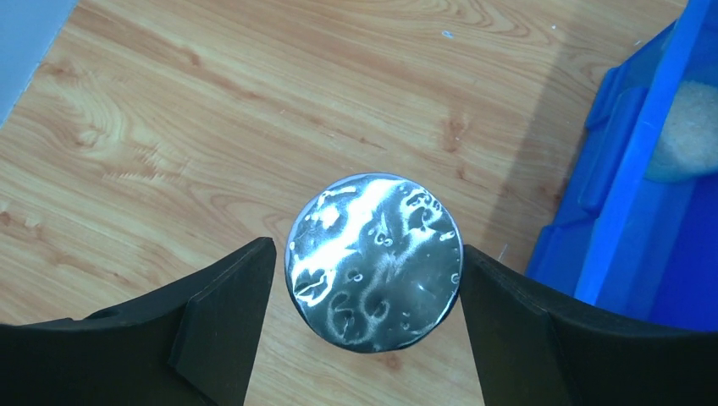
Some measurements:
Width across the silver-lidded jar, please.
Answer:
5.5 centimetres.
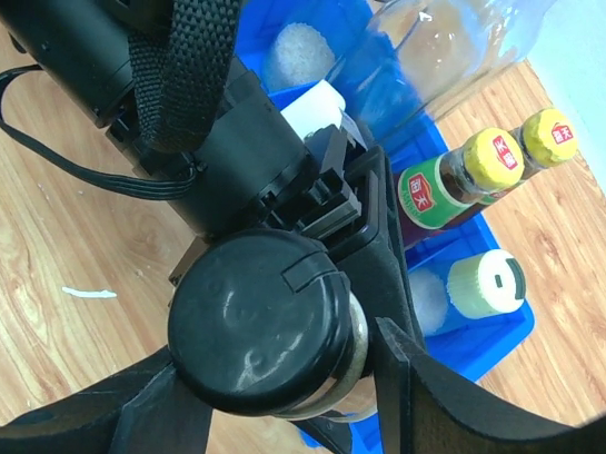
Width across the black cap, please.
Answer:
4.0 centimetres.
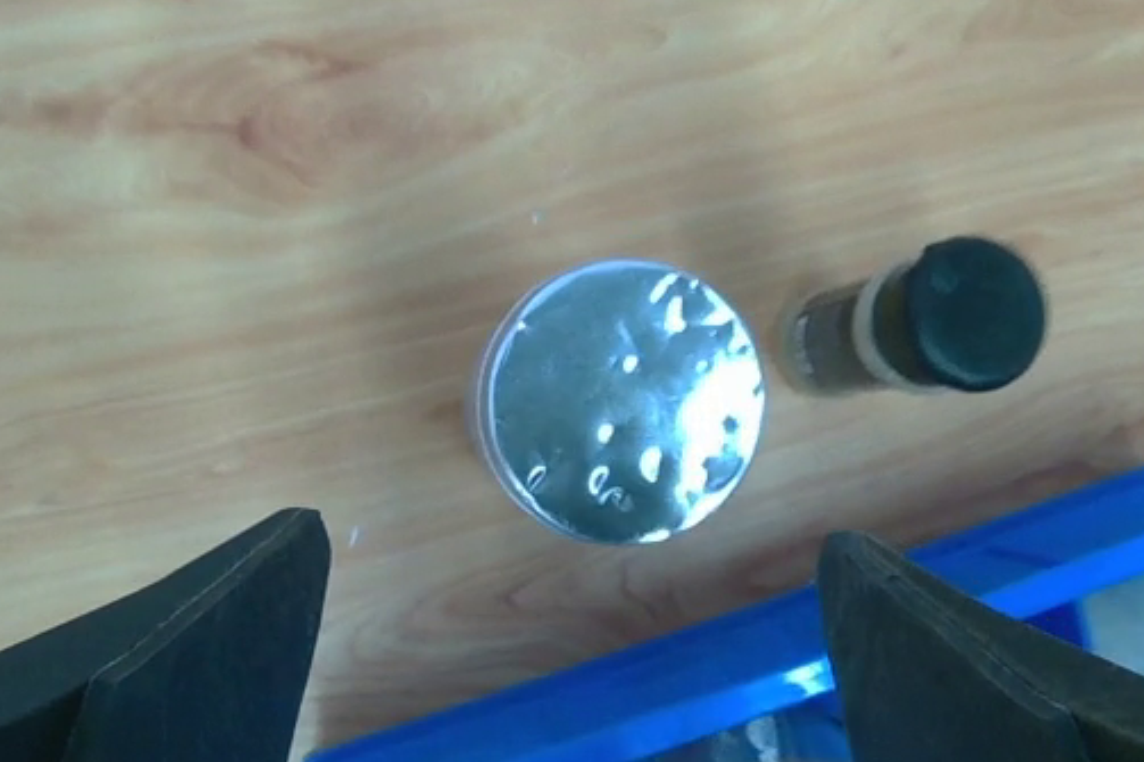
Width across the shiny silver lid, please.
Answer:
5.6 centimetres.
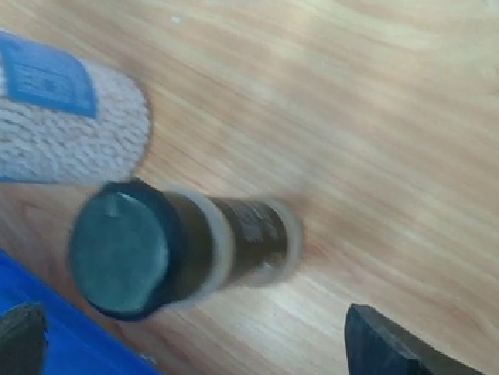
Width across the small black-capped bottle, please.
Answer:
3.4 centimetres.
